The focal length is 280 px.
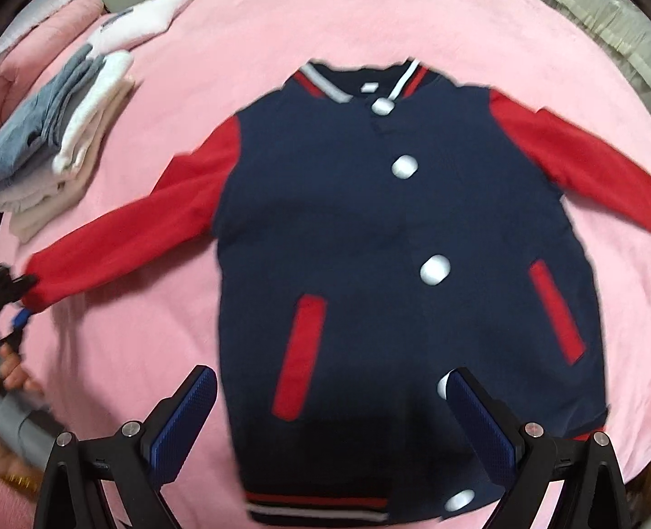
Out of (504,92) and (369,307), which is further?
(504,92)

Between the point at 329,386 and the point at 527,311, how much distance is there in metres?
0.14

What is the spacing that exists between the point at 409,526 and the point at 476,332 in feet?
0.45

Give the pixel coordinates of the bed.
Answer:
(146, 344)

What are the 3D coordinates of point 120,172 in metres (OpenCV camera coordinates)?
(-0.224, -0.108, 0.237)

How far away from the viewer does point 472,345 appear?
149mm

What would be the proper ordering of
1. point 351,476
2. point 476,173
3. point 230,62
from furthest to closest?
1. point 230,62
2. point 476,173
3. point 351,476

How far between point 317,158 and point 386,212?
66 mm

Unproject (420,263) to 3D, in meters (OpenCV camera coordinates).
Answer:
(0.060, -0.001, 0.171)

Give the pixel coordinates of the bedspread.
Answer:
[273, 22]

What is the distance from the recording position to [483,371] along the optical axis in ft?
0.47

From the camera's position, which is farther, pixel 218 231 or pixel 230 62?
pixel 230 62

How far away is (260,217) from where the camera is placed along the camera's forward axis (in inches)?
7.35

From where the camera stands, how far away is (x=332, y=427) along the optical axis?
140mm

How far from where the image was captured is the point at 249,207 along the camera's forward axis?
0.612 feet

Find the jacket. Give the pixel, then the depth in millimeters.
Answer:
(400,235), 176 millimeters

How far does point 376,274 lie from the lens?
0.559 ft

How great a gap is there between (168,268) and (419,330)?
0.611ft

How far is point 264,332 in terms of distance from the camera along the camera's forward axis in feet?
0.54

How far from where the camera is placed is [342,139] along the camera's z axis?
20.6cm
